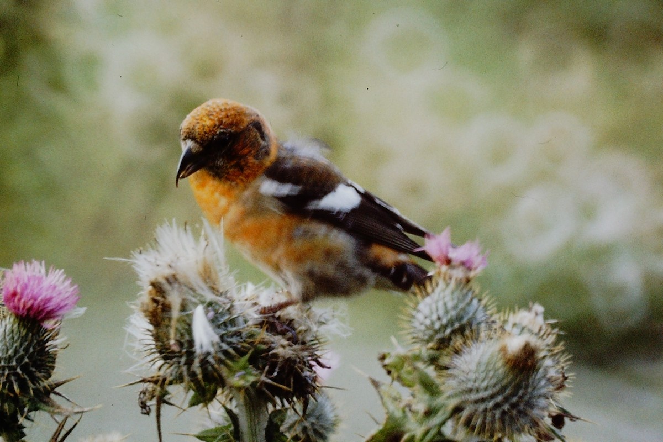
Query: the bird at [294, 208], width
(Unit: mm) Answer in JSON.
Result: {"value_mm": 64}
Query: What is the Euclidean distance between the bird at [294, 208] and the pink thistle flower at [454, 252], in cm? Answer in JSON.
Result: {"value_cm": 7.7}
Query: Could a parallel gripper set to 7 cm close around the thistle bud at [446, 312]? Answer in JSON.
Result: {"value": true}
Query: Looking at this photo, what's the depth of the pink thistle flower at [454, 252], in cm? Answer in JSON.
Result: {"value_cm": 34.3}
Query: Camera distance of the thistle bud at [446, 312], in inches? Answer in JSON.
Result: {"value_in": 12.8}
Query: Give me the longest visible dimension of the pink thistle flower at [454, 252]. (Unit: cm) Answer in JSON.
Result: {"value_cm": 2.9}
